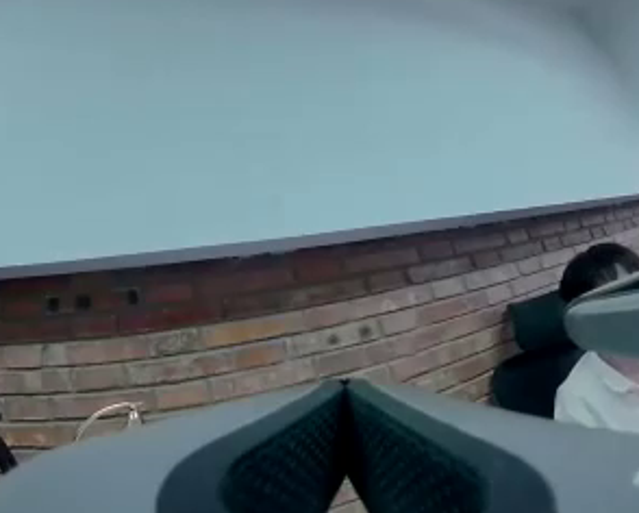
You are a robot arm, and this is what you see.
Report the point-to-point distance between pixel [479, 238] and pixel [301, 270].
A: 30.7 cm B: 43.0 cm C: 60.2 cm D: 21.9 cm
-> C
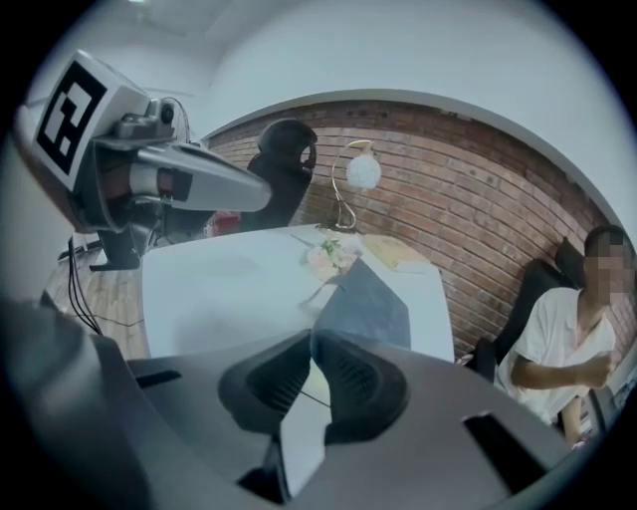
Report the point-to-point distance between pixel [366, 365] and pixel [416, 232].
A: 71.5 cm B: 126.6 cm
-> A
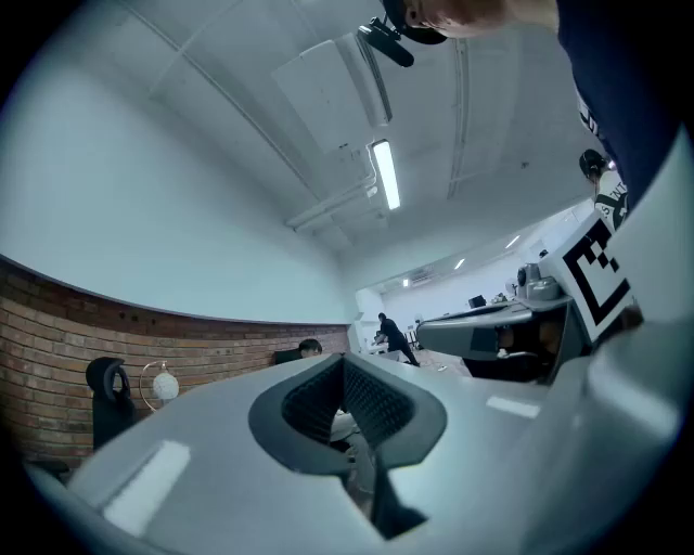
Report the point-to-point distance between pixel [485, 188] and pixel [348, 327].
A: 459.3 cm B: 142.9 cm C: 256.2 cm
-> A
